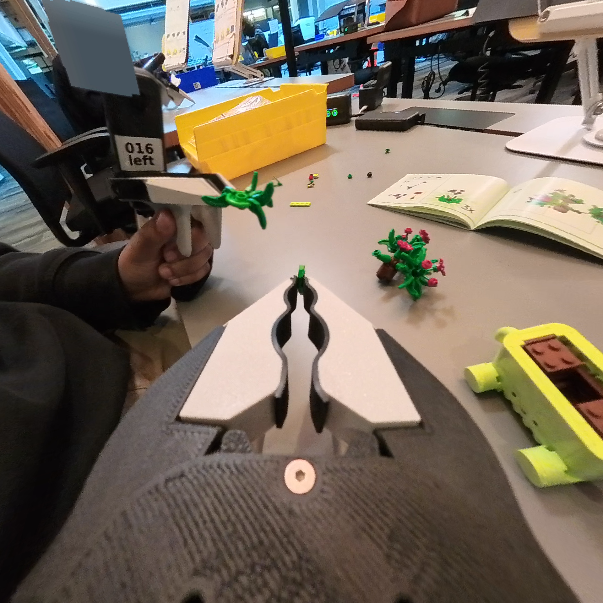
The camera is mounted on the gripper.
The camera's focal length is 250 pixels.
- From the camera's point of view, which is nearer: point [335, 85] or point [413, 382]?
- Point [413, 382]
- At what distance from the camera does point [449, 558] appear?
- Around 4.0 centimetres
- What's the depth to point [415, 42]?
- Around 174.4 centimetres
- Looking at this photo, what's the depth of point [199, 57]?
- Around 404.5 centimetres
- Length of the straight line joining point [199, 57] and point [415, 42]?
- Around 394.9 centimetres
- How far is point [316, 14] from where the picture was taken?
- Around 480.6 centimetres
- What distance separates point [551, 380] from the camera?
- Around 13.3 centimetres
